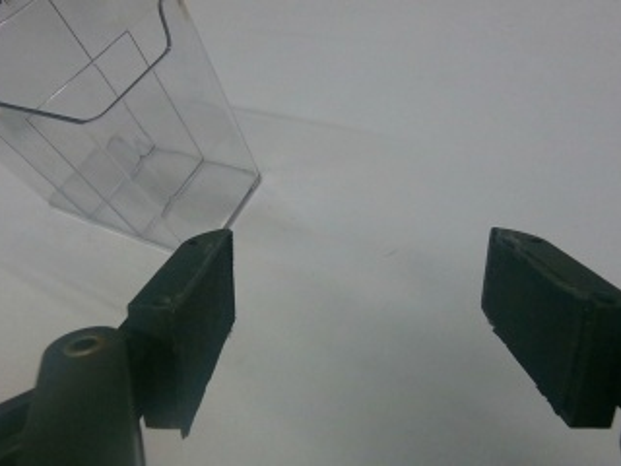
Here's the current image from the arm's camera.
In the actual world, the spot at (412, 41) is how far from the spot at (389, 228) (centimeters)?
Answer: 15.5 cm
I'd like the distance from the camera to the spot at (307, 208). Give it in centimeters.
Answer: 21.4 cm
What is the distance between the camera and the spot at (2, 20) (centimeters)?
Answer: 19.2 cm
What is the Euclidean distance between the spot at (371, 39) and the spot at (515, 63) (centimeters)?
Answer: 9.9 cm
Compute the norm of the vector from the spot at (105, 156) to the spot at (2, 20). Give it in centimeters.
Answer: 10.3 cm
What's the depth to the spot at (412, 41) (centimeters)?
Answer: 28.0 cm
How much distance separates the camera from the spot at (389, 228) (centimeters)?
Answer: 19.5 cm
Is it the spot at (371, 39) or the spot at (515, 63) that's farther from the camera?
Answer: The spot at (371, 39)
